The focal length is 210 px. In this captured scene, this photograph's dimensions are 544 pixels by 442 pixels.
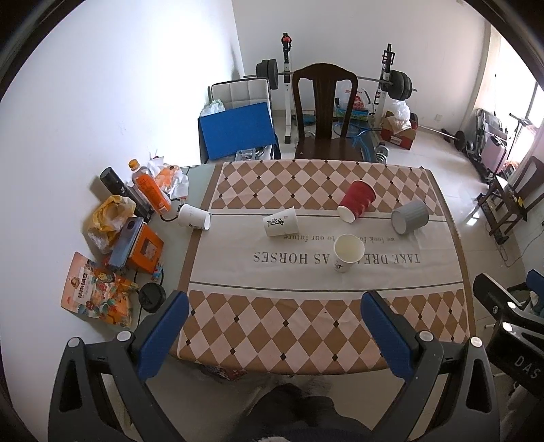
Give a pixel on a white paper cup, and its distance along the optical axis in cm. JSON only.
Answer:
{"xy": [346, 253], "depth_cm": 46.7}

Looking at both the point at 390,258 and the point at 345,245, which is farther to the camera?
the point at 390,258

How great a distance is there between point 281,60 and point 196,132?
1.444 m

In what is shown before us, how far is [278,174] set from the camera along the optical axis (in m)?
0.704

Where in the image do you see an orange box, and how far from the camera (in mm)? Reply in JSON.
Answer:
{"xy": [145, 249], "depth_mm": 508}

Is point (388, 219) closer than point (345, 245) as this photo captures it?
No

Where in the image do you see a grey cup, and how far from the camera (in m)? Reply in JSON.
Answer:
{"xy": [408, 216], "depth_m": 0.488}

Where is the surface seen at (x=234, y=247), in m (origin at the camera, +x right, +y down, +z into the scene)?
(-0.108, 0.045, 0.572)

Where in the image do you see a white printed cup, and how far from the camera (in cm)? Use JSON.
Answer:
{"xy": [282, 223], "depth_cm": 53.2}

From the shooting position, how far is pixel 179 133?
885 mm

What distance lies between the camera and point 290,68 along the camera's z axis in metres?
1.559

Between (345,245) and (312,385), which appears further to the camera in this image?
(312,385)

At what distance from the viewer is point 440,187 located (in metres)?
1.506

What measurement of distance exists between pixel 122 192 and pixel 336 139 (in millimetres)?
1310

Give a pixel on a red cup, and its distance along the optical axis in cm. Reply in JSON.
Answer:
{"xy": [357, 200], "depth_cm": 53.8}

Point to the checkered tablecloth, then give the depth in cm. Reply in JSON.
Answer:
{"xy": [272, 319], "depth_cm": 46.2}

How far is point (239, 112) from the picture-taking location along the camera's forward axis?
110.2 centimetres

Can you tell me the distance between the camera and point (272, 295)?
49.3 centimetres

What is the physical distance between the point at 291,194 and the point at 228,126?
2.531 feet

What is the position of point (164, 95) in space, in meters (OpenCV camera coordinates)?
(-0.486, -0.603, 0.690)

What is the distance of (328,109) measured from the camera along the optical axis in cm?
113.8

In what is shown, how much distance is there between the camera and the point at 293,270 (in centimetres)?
52.3

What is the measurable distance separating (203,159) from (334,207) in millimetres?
936
